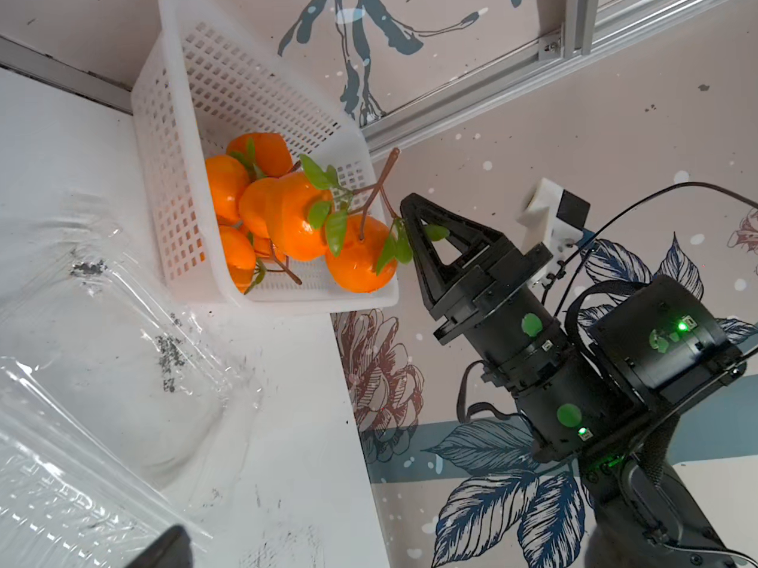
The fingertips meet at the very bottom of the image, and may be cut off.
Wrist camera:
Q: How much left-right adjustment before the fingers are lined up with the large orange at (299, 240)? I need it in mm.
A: left by 75
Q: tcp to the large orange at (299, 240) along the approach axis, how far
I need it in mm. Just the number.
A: 272
